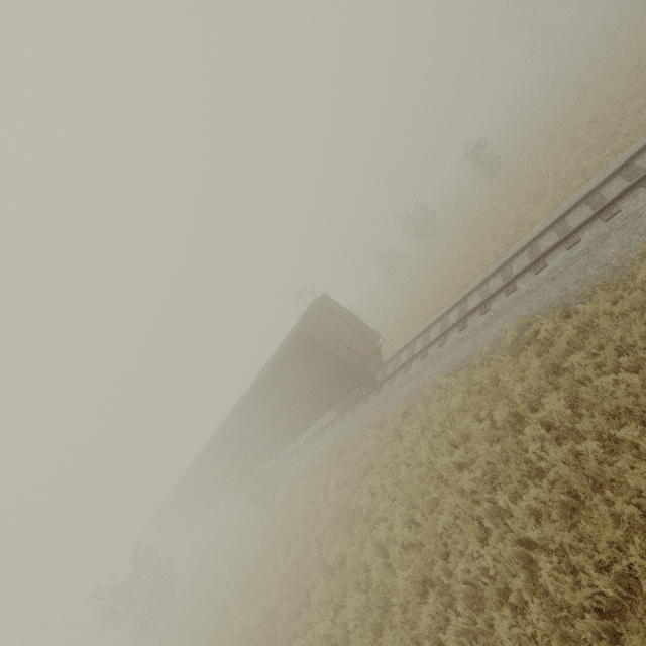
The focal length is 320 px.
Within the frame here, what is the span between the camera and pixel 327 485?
14492mm

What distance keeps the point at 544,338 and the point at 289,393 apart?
11382 mm

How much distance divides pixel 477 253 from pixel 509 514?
14.4m

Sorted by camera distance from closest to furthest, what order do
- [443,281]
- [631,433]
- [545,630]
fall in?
[545,630], [631,433], [443,281]

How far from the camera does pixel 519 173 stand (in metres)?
19.9

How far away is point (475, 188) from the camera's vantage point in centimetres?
2631

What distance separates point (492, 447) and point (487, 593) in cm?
293

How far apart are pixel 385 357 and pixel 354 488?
7886mm

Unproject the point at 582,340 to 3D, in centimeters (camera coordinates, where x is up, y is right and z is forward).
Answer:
(-42, 625, 777)

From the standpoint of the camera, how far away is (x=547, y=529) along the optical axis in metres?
5.27

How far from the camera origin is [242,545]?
19312mm

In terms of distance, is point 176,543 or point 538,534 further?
point 176,543

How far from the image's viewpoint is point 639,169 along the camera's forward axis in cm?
886

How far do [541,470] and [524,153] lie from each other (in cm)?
2168

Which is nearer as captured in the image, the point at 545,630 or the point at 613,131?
the point at 545,630

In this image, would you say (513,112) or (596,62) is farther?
(513,112)

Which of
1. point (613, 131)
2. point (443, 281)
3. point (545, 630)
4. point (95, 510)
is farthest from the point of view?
point (95, 510)

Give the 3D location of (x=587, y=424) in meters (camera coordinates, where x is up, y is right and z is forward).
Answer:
(-1.87, 4.88, 5.95)

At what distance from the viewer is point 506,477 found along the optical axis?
262 inches

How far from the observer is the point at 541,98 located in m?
27.9

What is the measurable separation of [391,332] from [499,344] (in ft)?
38.9

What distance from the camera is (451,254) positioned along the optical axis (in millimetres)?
20812
